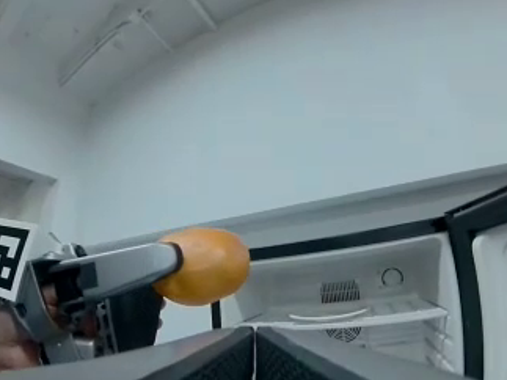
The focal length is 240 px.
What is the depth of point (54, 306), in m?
0.149
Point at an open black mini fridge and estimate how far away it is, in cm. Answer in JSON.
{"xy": [364, 291], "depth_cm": 48.8}
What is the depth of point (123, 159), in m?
1.791
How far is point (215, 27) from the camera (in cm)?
162.6
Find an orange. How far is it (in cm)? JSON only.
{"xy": [203, 266], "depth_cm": 18.1}
